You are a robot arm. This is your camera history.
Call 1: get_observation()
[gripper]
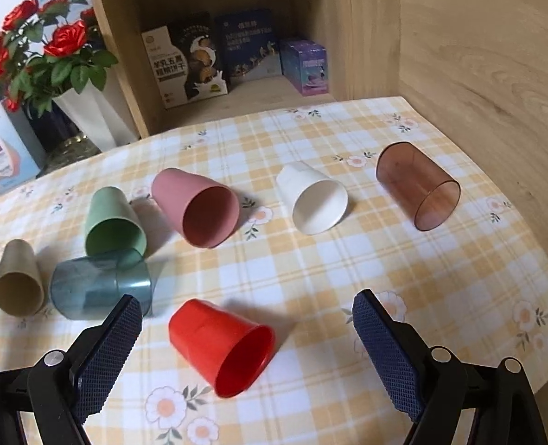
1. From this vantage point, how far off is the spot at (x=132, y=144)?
Approx. 0.502 metres
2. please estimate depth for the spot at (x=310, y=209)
Approx. 0.311 metres
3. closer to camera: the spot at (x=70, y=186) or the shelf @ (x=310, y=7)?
The spot at (x=70, y=186)
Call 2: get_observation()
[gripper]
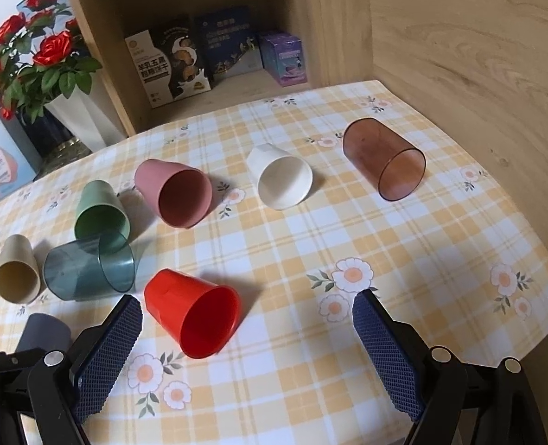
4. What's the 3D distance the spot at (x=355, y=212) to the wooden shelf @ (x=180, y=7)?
Approx. 0.752 metres
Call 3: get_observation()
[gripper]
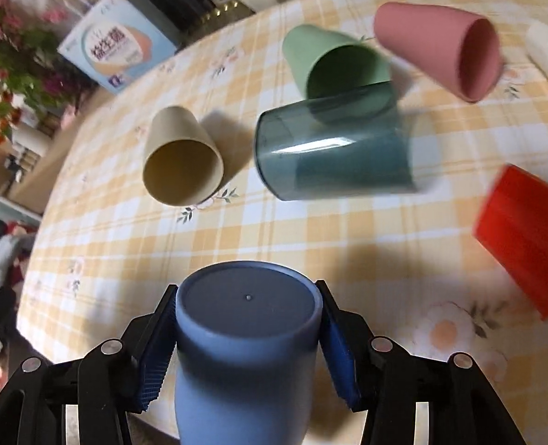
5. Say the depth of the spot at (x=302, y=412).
Approx. 0.095 metres
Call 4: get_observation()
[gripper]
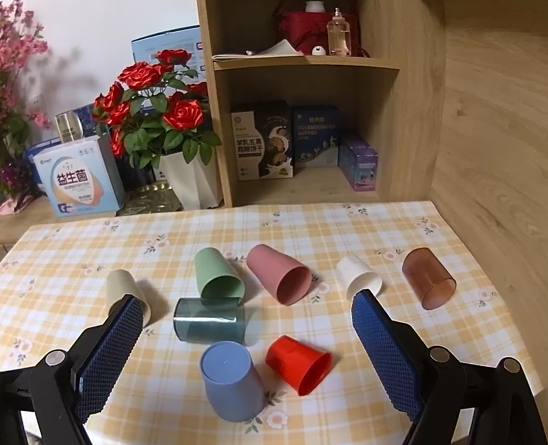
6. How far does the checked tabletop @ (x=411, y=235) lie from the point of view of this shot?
Approx. 0.594 metres
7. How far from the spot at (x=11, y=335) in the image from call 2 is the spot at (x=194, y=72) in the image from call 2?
Approx. 0.706 metres
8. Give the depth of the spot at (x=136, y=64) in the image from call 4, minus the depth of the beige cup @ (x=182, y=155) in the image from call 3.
0.247 metres
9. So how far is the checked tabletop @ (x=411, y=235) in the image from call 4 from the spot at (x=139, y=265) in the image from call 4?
Approx. 0.592 metres
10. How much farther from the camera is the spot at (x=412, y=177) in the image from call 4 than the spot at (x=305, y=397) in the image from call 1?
0.486 metres
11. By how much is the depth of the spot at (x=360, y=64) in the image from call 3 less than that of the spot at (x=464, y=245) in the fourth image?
0.346 metres
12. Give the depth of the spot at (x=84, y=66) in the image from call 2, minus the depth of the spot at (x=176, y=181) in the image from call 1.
0.072 metres
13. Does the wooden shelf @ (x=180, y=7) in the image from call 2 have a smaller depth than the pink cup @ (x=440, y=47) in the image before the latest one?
No
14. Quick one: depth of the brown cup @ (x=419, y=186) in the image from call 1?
Approx. 0.270 metres
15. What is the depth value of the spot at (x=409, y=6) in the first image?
Approx. 0.379 metres
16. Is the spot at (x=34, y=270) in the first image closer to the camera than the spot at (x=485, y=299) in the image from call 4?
Yes
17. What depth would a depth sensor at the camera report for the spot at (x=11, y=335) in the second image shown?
Approx. 0.241 metres
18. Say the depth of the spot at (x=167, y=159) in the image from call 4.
Approx. 0.624 metres
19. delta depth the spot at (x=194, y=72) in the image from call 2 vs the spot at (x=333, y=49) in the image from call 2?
Approx. 0.152 metres
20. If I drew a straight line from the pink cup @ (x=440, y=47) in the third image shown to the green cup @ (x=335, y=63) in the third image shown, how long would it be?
Approx. 0.095 metres
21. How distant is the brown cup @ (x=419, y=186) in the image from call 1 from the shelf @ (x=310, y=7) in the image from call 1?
Approx. 0.534 metres
